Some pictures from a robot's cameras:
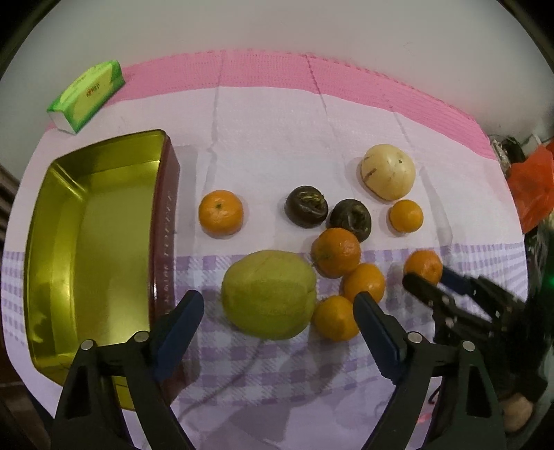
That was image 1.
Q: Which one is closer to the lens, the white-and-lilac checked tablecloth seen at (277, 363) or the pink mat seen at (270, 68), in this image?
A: The white-and-lilac checked tablecloth.
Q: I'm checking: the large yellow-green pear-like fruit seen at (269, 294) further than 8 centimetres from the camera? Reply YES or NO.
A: YES.
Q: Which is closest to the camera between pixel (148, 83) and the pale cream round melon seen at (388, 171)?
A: The pale cream round melon seen at (388, 171).
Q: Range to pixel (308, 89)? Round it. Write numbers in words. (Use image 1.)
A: Twenty-eight centimetres.
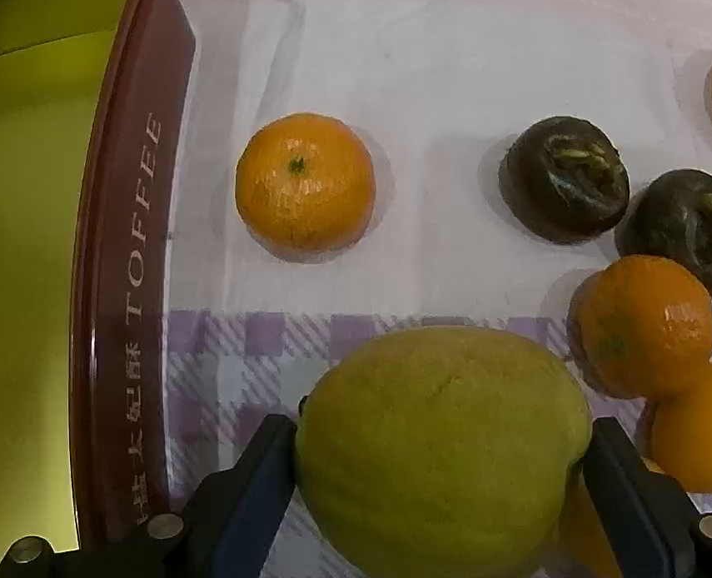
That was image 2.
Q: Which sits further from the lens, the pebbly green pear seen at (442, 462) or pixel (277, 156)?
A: Pixel (277, 156).
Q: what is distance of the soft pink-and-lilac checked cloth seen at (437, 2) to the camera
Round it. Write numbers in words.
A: Seventeen centimetres.
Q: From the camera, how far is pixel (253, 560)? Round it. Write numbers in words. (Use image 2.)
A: Nine centimetres.
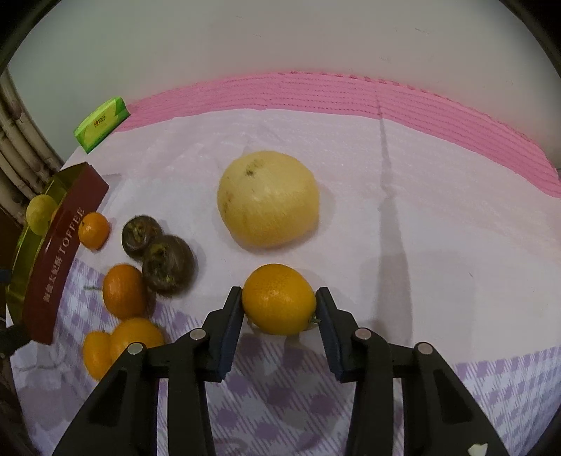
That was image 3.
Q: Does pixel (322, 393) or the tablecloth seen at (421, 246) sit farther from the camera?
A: The tablecloth seen at (421, 246).
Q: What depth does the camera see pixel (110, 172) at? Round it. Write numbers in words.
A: Twenty-four centimetres.
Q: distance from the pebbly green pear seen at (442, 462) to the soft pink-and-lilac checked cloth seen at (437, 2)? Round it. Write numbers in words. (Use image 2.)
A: Sixteen centimetres.
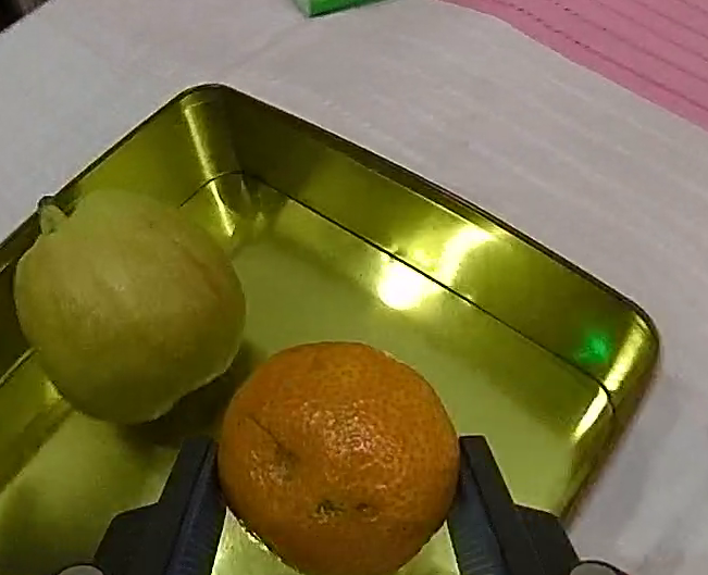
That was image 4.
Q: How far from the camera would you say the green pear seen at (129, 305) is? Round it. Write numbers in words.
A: Sixteen centimetres.
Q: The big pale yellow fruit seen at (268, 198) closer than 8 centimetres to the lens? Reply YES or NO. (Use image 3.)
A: NO.
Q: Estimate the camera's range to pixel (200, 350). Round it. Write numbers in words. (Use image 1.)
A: Fifteen centimetres.
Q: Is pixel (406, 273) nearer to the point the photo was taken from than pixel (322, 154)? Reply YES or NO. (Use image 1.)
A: YES.
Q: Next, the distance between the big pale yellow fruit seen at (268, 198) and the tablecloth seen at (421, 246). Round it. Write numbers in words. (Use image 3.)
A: Twelve centimetres.
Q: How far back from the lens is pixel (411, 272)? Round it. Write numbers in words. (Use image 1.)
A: Fifteen centimetres.
